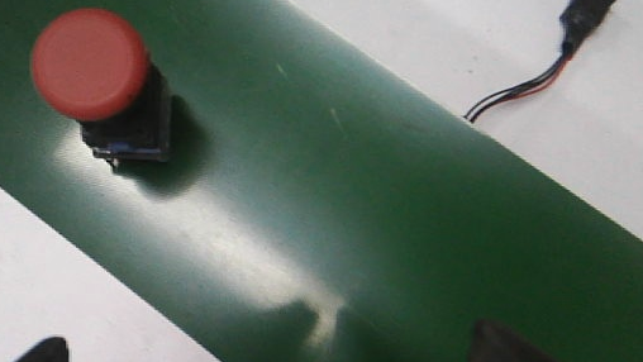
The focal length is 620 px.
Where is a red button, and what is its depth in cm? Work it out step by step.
Location: (89, 55)
Edges: (49, 24), (129, 104)
Size in pixels = sqrt((129 - 49)^2 + (104 - 24)^2) = 113 px
Physical size: about 3.6 cm
Distance = focal length * physical size / size in pixels = 620 * 3.6 / 113 = 19.8 cm
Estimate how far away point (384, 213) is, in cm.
26.8
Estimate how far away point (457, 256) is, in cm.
26.4
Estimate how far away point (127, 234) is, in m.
0.27
